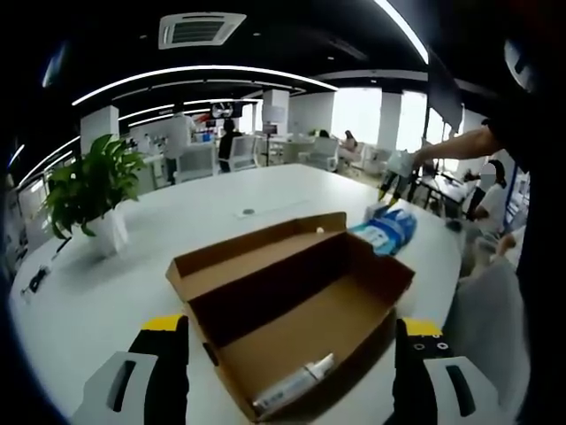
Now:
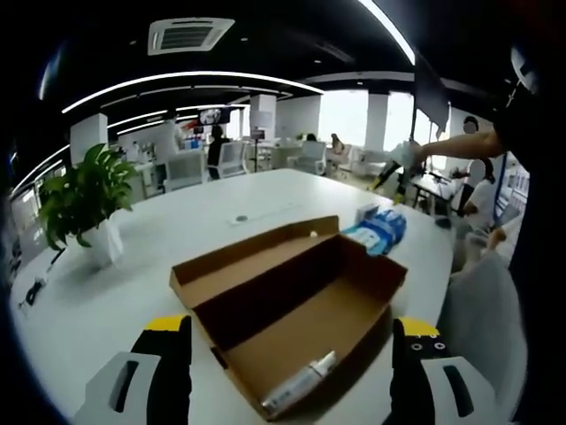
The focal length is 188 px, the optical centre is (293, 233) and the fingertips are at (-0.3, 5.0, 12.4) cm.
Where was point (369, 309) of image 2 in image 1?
[373, 310]
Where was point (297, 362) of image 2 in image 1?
[294, 362]
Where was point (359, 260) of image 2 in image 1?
[365, 259]
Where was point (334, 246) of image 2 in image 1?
[341, 244]
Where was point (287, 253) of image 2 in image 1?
[292, 248]
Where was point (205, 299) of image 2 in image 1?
[204, 292]
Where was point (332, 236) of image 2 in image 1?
[339, 233]
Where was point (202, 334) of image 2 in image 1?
[195, 328]
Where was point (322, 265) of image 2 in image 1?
[327, 262]
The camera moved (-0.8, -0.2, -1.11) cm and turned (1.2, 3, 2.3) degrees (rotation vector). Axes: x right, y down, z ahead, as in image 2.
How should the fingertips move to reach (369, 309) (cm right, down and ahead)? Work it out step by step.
Same point in image 1: (373, 310)
Lens distortion: too large to triangulate
Estimated depth ≈ 30.4 cm
Right of the camera ≈ 13.9 cm
Down from the camera ≈ 13.8 cm
From the fingertips = (right, down, depth) − fingertips = (13.9, 13.8, 30.4) − (-0.3, 5.0, 12.4) = (14.2, 8.8, 18.0) cm
Would closing now pinch that exact spot? no
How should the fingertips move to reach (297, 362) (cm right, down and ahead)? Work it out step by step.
Same point in image 1: (294, 362)
Lens distortion: too large to triangulate
Estimated depth ≈ 22.0 cm
Right of the camera ≈ 0.6 cm
Down from the camera ≈ 18.1 cm
From the fingertips = (right, down, depth) − fingertips = (0.6, 18.1, 22.0) − (-0.3, 5.0, 12.4) = (0.9, 13.1, 9.6) cm
Would closing now pinch that exact spot? no
